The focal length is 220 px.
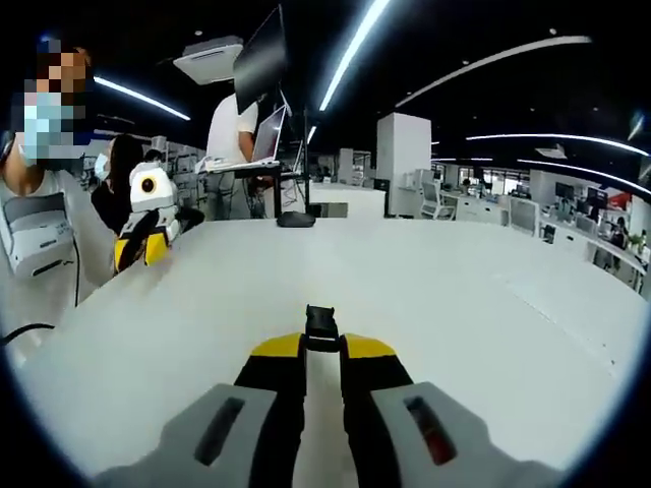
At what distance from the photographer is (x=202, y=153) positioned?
5310 millimetres

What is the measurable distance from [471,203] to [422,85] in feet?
8.000

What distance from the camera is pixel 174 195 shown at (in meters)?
0.283

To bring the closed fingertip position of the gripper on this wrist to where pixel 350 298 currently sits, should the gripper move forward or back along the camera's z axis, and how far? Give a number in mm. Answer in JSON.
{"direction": "forward", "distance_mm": 100}

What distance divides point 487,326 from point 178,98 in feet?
16.124

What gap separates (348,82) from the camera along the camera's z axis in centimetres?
326.9

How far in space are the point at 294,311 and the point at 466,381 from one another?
0.548ft

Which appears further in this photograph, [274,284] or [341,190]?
[341,190]

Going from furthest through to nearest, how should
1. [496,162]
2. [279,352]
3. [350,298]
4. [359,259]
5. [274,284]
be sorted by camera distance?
[496,162] > [359,259] > [274,284] > [350,298] > [279,352]

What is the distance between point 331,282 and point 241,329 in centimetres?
12.9

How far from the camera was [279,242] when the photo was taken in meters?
0.414

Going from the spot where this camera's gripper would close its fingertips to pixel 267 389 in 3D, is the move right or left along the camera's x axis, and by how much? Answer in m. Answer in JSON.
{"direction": "left", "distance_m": 0.031}

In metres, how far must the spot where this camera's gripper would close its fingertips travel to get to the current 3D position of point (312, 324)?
0.019

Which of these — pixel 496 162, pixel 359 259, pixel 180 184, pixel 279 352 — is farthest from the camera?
pixel 180 184

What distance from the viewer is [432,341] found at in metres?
0.155

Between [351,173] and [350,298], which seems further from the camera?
[351,173]

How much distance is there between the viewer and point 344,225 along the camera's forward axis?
1.894 feet

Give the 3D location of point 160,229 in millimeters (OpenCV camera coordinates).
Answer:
(-221, -18, 228)

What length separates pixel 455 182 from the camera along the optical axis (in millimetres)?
4828

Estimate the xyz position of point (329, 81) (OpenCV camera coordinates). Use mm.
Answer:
(99, -2943, 3131)

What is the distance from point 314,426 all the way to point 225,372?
73mm

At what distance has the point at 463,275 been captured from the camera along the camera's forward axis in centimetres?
28.1

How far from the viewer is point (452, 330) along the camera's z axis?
0.537 ft

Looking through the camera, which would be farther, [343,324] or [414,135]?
[414,135]

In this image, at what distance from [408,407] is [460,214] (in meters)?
3.186

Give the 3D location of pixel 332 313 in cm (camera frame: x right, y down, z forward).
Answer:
(0.6, 5.0, 14.5)

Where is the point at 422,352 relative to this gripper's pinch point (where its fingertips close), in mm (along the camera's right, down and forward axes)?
(69, 34, 16)
